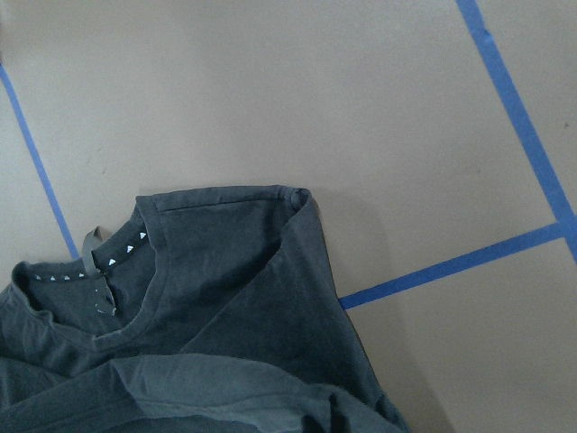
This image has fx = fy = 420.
Need the farther of the spot at column 392, row 301 and the spot at column 97, row 131 from the camera. the spot at column 97, row 131
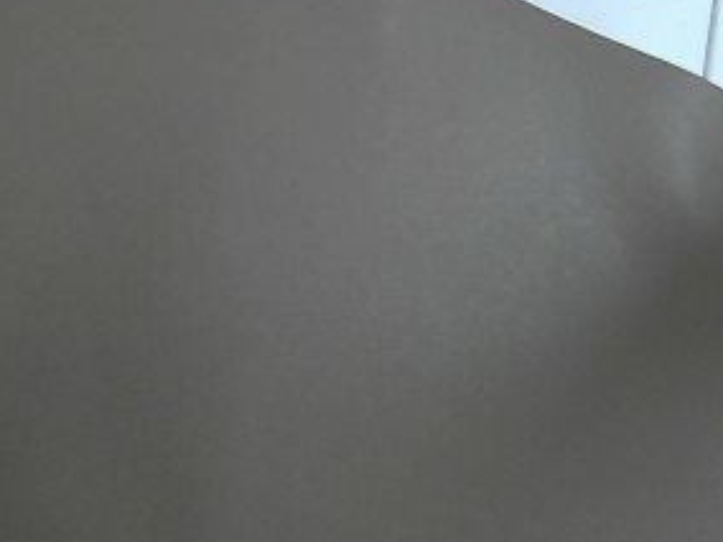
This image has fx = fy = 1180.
Need the farther of the spot at column 141, row 128 and the spot at column 14, row 474 from the camera. the spot at column 141, row 128
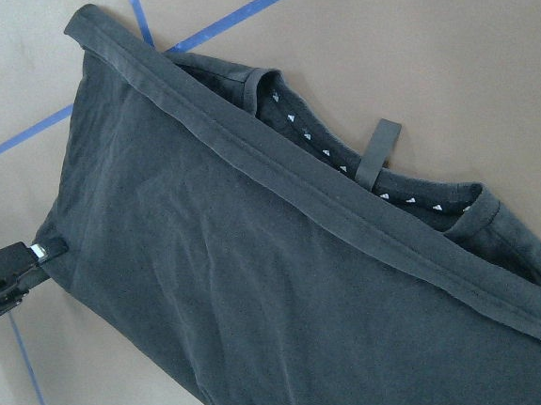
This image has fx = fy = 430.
Need the farther of the spot at column 368, row 399 and the spot at column 214, row 323 from the camera. the spot at column 214, row 323
